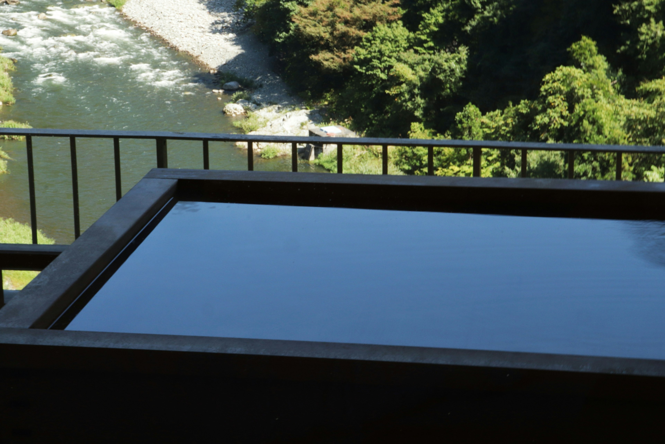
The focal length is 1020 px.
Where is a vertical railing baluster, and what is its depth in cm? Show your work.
Location: (32, 186)
Edge pixels: (28, 136), (34, 242)
Apparent size = √((34 - 28)² + (242 - 136)²) = 106 px
Real size ≈ 32.0 cm
Depth = focal length × real size / apparent size = 1020 × 32.0 / 106 = 307.9 cm
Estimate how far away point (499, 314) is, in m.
2.640
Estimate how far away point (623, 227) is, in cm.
275.7
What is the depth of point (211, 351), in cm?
254.8
